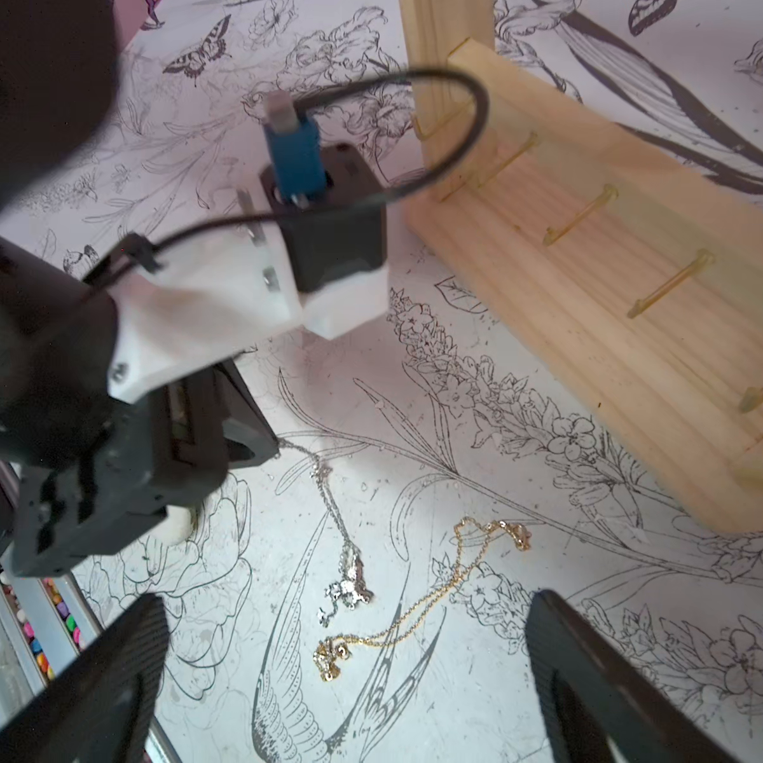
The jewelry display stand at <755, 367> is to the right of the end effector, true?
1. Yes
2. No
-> 1
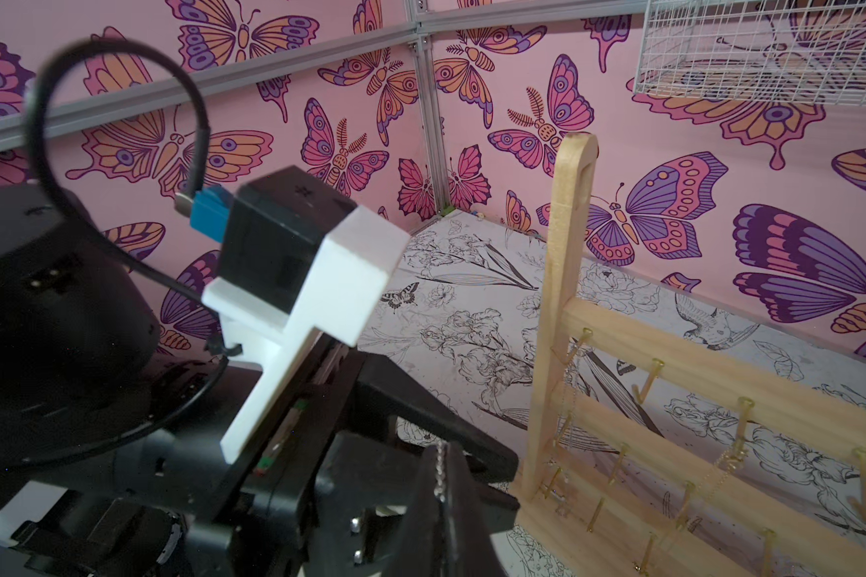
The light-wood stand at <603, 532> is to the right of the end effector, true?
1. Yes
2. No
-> 1
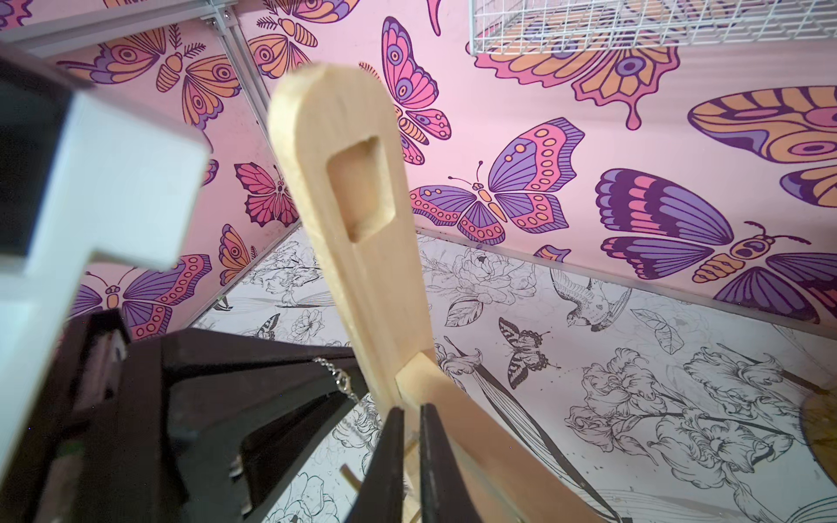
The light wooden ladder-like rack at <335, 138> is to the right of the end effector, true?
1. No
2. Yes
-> 1
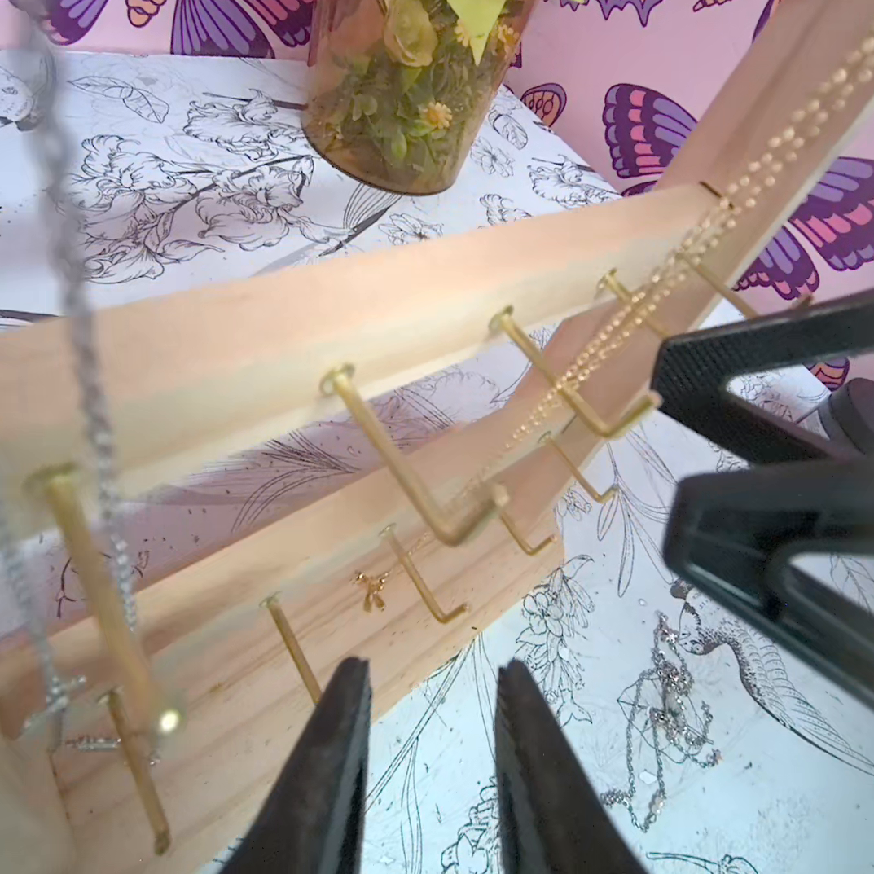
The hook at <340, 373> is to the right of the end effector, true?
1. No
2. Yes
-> 1
